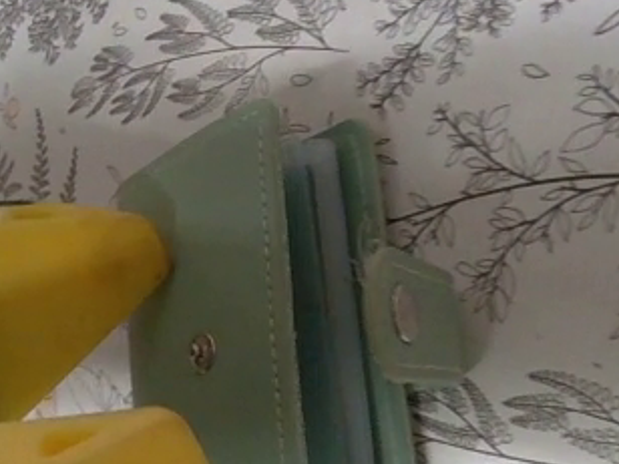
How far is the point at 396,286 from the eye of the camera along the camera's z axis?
14.4 centimetres

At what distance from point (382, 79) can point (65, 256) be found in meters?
0.082

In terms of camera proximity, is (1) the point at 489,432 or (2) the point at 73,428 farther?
(1) the point at 489,432

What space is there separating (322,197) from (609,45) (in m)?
0.065

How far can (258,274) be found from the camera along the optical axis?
6.26 inches

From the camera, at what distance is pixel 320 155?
0.583ft

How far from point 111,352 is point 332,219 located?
0.324 ft

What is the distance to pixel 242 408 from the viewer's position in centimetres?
16.0

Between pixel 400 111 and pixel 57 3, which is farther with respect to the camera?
pixel 57 3

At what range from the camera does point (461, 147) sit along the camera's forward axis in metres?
0.169

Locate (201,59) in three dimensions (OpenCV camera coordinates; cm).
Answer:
(-3.0, -4.8, 22.3)

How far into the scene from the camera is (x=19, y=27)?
11.21 inches

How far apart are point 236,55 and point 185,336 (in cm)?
8.0

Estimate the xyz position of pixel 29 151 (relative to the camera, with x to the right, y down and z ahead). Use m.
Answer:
(-0.097, -0.028, 0.274)

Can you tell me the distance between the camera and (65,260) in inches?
6.87

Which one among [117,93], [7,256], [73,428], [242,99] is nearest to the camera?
[73,428]

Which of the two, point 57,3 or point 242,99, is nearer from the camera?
point 242,99

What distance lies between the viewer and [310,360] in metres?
0.167

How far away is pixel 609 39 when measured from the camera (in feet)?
0.497

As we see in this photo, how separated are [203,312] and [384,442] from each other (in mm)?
49

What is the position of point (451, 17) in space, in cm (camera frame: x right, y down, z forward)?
(3.1, -4.6, 17.4)

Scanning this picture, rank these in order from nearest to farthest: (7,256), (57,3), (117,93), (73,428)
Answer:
(73,428), (7,256), (117,93), (57,3)

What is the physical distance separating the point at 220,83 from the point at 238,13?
0.75 inches
